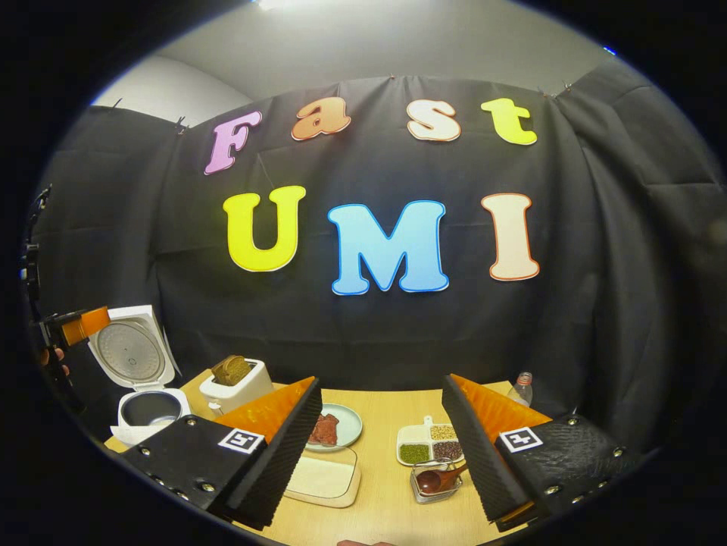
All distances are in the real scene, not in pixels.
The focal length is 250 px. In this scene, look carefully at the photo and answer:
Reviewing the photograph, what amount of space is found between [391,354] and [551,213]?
0.748m

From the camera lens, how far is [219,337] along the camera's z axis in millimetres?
786

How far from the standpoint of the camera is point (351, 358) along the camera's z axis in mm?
726

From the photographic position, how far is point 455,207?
2.174 ft

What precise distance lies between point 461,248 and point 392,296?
0.258 metres

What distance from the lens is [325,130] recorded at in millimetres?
707

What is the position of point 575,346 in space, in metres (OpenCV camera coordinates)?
(0.700, 0.275, 0.537)

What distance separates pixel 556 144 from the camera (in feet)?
1.828

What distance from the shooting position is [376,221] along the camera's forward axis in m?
0.698

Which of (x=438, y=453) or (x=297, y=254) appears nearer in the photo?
(x=438, y=453)

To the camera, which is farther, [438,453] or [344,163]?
[344,163]

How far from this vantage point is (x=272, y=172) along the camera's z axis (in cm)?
73.4

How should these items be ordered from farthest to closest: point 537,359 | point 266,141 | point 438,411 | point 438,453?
point 266,141, point 537,359, point 438,411, point 438,453

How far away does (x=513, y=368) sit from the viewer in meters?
0.644

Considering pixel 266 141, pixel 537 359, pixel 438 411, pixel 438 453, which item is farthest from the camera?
pixel 266 141

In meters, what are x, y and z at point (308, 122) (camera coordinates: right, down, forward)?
(-0.212, -0.622, 0.712)

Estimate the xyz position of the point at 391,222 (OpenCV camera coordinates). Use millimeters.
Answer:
(82, -167, 693)

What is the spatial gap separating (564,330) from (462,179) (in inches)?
25.71

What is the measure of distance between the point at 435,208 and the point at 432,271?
0.697 ft

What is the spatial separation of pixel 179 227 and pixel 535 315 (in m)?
1.385

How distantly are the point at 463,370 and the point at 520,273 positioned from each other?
0.394m

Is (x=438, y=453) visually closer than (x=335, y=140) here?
Yes

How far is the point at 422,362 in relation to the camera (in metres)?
0.693
